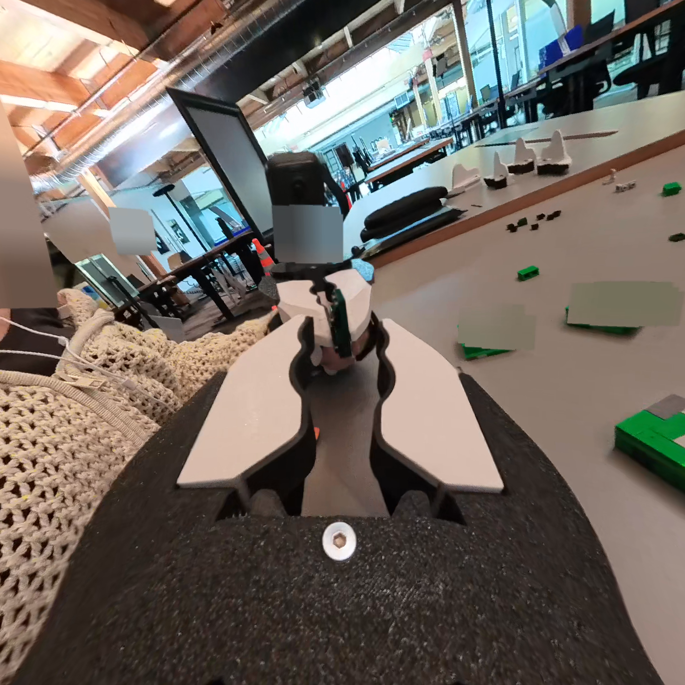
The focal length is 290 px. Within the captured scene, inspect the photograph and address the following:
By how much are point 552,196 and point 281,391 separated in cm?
54.5

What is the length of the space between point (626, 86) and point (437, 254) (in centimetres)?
593.8

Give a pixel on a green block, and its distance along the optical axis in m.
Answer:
(652, 448), 0.123 m

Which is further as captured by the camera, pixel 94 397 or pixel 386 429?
pixel 94 397

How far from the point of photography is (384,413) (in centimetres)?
7.9

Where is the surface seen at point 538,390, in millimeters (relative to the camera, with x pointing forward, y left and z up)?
(186, -127, -31)

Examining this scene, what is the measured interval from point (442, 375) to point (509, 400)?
12.8 cm

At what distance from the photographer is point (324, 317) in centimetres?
16.1

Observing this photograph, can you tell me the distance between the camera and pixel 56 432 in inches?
6.78

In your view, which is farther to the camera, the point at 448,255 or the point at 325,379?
the point at 448,255

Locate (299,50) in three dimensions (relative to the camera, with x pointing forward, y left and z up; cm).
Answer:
(383.1, 56.8, 389.8)

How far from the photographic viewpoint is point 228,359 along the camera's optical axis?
34.5cm

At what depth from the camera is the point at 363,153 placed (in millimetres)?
3912

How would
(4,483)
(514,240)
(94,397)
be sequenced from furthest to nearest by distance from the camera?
(514,240) → (94,397) → (4,483)

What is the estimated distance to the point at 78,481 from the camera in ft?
0.550

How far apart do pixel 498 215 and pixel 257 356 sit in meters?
0.505

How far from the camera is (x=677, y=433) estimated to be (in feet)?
0.403

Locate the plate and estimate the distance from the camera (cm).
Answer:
(341, 322), 14.2 cm

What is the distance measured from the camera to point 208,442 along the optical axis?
7.0 centimetres
